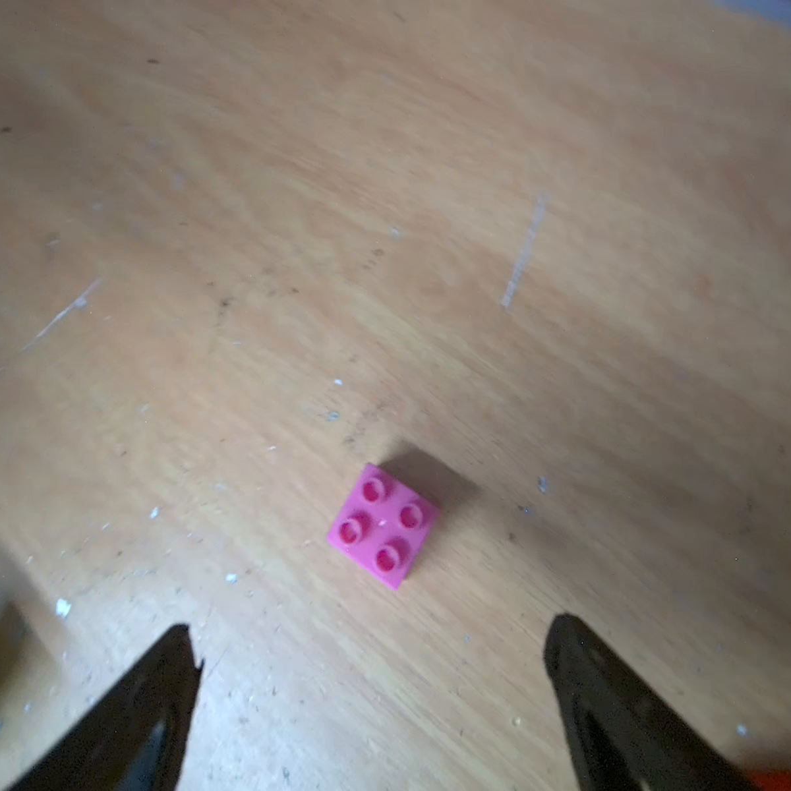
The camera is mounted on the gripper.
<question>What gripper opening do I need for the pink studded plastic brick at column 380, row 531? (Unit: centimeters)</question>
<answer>3.1 centimeters</answer>
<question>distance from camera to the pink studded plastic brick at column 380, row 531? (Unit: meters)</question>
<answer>0.161 meters</answer>
